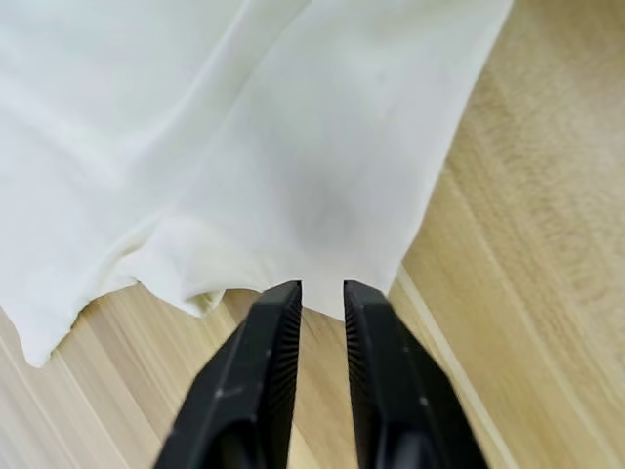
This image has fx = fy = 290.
Give the pixel coordinates of the cloth. Not visible? Then just say 'n/a'.
Answer:
(x=243, y=147)
